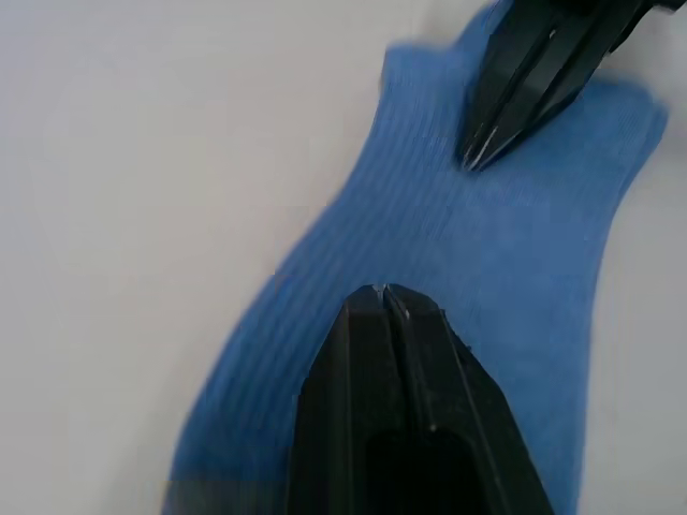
Operator: Calculate the distance from the point at 266,471 to the point at 296,294.
(a) 1.5 inches
(b) 0.8 inches
(c) 3.0 inches
Robot: a
Operator: Calculate the distance from the point at 413,348 to the point at 574,329.
(a) 9.6 inches
(b) 4.7 inches
(c) 2.3 inches
(d) 19.9 inches
Robot: c
Operator: Calculate the distance from the point at 359,268 to the point at 221,353.
(a) 3.0 inches
(b) 5.9 inches
(c) 0.8 inches
(d) 1.5 inches
Robot: d
Operator: Which is nearer in depth, the point at 266,471 or the point at 359,268?
(a) the point at 359,268
(b) the point at 266,471
Robot: b
